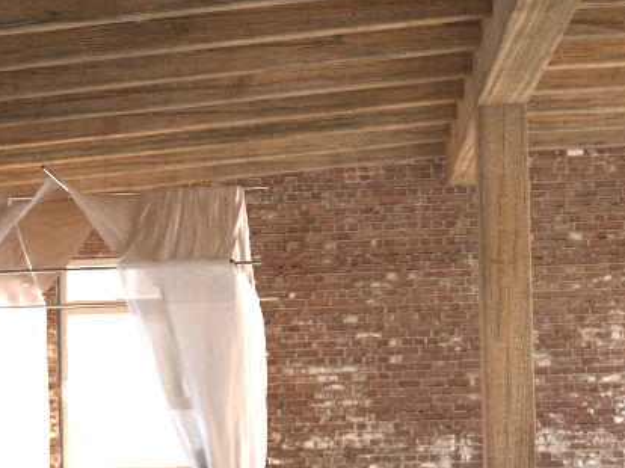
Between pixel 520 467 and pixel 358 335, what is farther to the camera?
pixel 358 335

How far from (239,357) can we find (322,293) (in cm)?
359

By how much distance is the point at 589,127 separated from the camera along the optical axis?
10.2 m

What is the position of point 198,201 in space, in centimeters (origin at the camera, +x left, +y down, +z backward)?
(69, -19, -802)

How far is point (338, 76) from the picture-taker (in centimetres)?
853

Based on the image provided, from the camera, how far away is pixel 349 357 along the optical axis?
35.0 feet

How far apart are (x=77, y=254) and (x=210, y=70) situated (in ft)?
11.0

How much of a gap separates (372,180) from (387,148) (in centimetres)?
27

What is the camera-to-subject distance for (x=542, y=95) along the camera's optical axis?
381 inches

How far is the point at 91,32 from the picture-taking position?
24.3 ft

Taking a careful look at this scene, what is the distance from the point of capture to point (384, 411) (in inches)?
416

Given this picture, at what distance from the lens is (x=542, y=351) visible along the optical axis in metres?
10.6

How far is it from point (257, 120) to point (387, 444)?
9.78ft

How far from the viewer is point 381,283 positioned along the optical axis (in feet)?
35.2

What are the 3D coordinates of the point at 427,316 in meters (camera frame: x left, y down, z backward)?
(-0.92, 0.66, -10.68)

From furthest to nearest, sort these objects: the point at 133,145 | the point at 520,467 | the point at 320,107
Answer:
the point at 133,145 → the point at 320,107 → the point at 520,467

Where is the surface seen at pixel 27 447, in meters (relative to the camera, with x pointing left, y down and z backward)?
(1.94, 1.45, -8.91)

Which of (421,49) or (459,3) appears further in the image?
(421,49)

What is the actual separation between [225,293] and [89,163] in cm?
344

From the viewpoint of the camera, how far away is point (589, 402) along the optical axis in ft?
34.6

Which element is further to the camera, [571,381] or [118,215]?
[571,381]

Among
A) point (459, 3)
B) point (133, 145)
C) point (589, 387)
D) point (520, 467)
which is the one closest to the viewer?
point (459, 3)

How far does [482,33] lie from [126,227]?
2314mm
